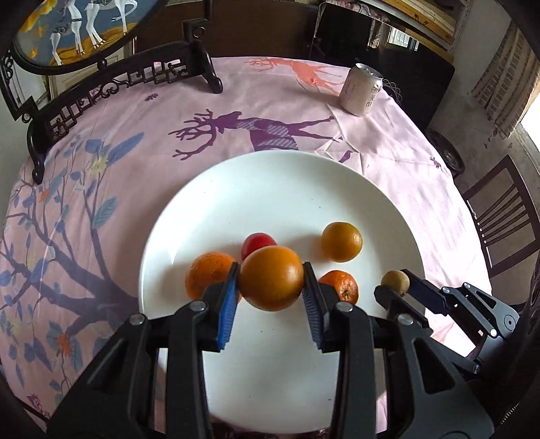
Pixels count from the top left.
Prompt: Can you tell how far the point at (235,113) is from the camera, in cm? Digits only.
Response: 27.6

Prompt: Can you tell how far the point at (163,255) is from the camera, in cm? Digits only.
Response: 14.7

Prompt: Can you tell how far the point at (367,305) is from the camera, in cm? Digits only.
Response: 16.8

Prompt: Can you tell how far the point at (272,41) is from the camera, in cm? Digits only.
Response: 70.7

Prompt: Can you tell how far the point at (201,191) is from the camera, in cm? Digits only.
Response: 17.4

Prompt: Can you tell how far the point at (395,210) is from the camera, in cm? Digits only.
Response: 19.0

